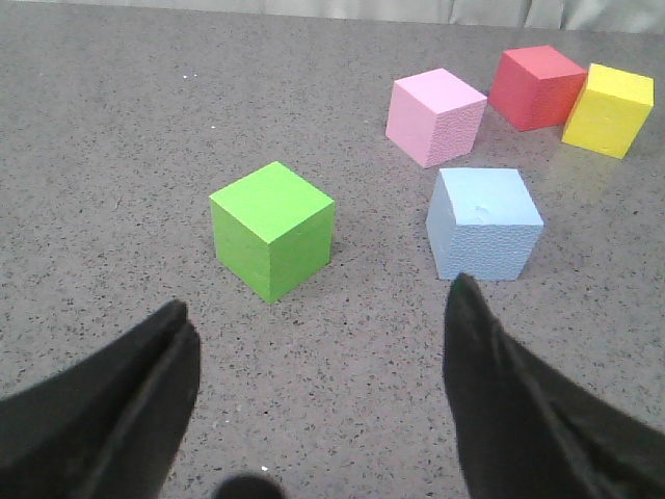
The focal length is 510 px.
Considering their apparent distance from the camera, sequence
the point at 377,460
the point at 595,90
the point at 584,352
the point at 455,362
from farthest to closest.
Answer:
the point at 595,90 > the point at 584,352 > the point at 377,460 > the point at 455,362

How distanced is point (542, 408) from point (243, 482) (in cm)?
23.6

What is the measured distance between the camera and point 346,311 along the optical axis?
1.167 feet

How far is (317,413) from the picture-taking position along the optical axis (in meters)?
0.302

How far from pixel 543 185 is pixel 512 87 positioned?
0.121 m

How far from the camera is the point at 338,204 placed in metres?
0.437

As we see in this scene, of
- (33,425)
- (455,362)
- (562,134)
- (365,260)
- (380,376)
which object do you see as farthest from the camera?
(562,134)

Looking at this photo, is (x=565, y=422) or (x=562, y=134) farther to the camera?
(x=562, y=134)

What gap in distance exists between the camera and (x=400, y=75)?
0.612m

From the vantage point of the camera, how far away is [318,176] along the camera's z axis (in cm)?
46.3

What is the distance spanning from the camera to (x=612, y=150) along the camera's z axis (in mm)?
510

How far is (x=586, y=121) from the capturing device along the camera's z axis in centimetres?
50.3

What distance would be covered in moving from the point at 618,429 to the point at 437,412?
0.252 meters

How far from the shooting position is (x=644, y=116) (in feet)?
1.568

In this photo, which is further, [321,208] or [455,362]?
[321,208]

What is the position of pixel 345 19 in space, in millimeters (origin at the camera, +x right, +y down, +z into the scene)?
(17, -291, 721)

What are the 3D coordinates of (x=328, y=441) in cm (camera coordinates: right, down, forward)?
(-0.3, 12.2, 29.0)

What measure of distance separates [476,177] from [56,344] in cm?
30.6

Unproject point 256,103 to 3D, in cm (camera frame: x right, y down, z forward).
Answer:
(-8.3, -13.2, 54.6)

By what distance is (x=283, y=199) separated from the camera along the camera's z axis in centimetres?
34.3

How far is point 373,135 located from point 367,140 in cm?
1.2

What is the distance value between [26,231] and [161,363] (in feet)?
1.182

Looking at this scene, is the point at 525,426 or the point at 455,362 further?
the point at 455,362
